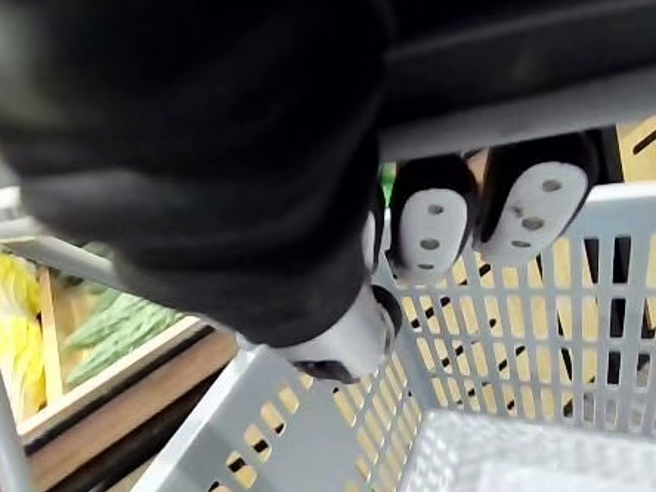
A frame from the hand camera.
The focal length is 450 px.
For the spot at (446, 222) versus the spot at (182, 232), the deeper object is the spot at (446, 222).
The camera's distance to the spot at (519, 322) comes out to 28.9 cm.
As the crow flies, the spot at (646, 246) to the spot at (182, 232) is 23.7 cm.
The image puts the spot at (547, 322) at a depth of 27.3 cm.
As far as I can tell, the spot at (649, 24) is 5.2 cm from the camera.
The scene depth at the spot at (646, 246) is 21.7 cm.
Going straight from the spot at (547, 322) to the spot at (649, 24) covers 25.5 cm.
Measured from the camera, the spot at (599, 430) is 30.4 cm away.
